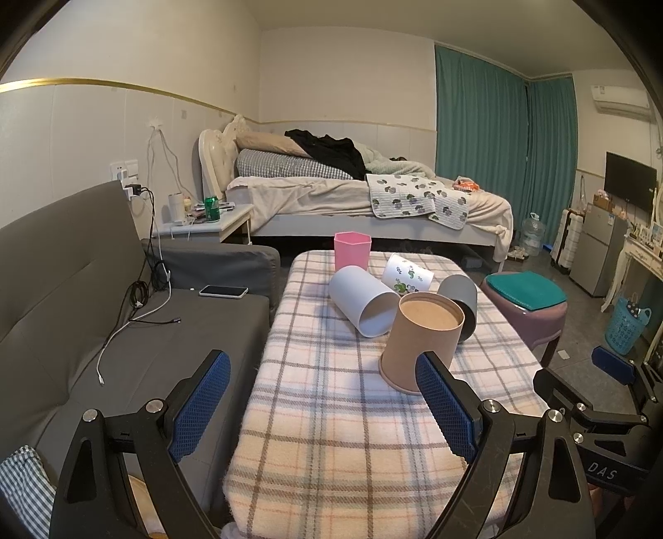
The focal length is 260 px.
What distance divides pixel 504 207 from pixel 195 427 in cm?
194.5

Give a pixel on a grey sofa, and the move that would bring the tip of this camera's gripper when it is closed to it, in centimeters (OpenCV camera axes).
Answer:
[127,334], offset (-58.2, 11.7, 46.2)

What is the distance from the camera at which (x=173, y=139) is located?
1.043 m

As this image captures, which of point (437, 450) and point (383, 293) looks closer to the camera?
point (437, 450)

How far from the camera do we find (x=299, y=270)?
20.87 inches

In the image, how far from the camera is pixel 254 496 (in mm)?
150

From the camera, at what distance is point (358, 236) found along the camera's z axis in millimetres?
455

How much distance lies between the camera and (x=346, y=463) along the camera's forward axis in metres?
0.184

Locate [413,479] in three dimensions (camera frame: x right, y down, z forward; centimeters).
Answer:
(8.0, 17.0, 16.4)

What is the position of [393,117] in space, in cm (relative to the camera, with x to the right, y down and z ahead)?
(83.4, -194.0, 242.1)

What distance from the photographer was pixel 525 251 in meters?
2.148

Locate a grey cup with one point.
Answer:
(460, 300)

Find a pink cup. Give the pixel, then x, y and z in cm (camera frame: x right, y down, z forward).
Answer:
(352,250), at (4.9, -5.5, 41.1)

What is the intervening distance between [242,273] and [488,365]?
76.3cm

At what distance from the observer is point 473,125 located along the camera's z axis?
2366 mm

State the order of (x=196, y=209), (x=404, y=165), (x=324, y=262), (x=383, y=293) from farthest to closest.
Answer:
1. (x=404, y=165)
2. (x=196, y=209)
3. (x=324, y=262)
4. (x=383, y=293)

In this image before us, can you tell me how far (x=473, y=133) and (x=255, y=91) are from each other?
2.692 meters

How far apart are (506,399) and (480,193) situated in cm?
171.7

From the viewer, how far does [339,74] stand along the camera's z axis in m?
2.206

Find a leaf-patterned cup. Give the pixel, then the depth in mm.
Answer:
[406,275], 408 mm

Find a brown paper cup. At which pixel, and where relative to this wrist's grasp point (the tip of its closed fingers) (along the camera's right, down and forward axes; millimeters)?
(418,341), offset (93, 20, 99)

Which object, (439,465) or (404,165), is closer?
(439,465)

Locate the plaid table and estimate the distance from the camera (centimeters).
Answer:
[332, 415], 23.2 centimeters
